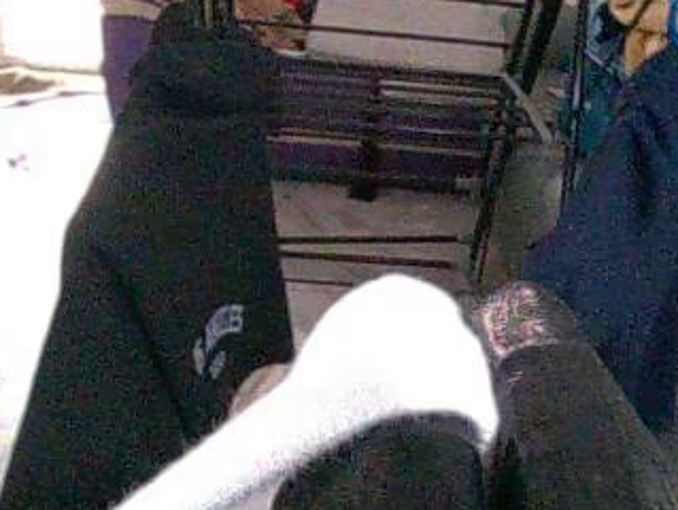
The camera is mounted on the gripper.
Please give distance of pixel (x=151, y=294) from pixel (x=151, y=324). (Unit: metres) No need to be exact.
0.02m.
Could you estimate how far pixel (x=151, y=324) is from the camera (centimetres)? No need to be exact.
65cm.
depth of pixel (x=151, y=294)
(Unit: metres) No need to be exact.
0.66m.
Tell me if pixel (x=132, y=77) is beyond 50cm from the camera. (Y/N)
Y.
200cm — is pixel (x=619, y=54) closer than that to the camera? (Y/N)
Y.
